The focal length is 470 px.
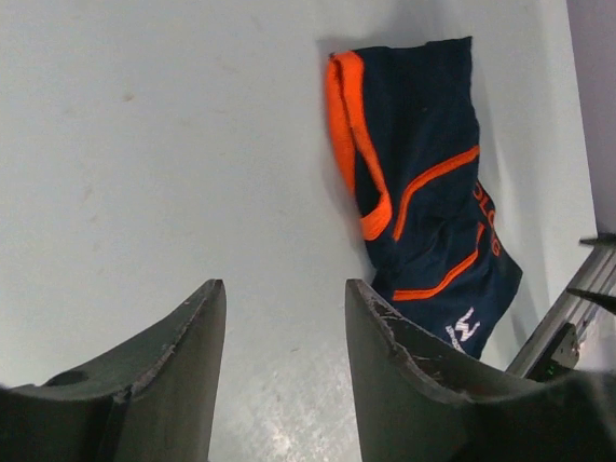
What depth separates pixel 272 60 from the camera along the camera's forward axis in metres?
0.321

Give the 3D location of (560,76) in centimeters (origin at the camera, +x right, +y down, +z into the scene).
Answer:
(32.8, -20.1, 61.3)

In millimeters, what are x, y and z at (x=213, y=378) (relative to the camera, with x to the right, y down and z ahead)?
(-26, 39, 123)

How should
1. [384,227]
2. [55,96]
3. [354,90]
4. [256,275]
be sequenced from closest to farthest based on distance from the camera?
[55,96], [256,275], [354,90], [384,227]

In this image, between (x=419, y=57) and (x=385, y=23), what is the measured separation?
40 millimetres

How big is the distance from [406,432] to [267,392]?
28.4 cm

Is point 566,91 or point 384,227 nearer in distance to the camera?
point 384,227

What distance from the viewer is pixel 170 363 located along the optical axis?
0.082 metres

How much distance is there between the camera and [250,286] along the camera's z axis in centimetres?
32.5

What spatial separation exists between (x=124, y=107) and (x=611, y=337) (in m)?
0.870

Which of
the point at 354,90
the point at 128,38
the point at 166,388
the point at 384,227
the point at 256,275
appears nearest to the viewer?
the point at 166,388

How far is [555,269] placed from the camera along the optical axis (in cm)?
65.1

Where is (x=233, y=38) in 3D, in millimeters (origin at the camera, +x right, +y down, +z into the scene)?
(-49, -126, 300)

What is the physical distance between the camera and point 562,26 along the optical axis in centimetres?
60.7

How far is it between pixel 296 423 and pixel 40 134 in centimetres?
27.2

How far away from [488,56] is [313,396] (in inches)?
15.29

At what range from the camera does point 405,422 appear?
7.5 cm

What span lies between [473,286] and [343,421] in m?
0.196

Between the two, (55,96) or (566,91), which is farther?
(566,91)

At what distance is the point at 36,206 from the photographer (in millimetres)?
234

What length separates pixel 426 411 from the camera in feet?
0.207

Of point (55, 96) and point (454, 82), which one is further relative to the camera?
point (454, 82)

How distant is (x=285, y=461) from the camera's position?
0.359m
